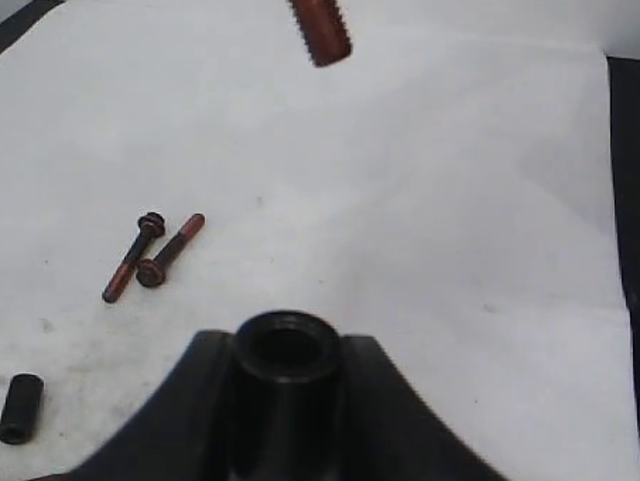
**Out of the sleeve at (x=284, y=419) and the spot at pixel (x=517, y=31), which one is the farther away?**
spot at pixel (x=517, y=31)

